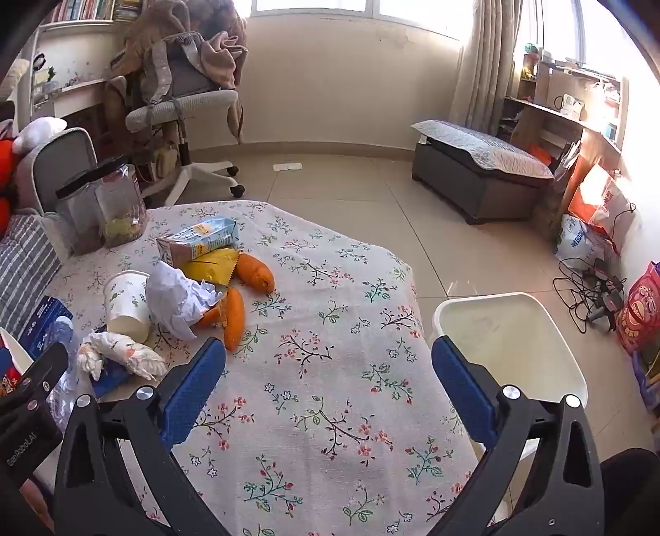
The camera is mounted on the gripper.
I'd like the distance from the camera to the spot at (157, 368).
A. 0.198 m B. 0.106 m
A
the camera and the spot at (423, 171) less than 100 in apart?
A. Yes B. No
A
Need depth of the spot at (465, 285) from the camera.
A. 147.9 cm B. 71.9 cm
B
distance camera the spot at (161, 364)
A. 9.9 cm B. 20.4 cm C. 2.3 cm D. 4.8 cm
B
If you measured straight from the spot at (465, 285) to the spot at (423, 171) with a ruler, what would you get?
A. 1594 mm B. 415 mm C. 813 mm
C
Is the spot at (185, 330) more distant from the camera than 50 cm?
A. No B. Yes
A
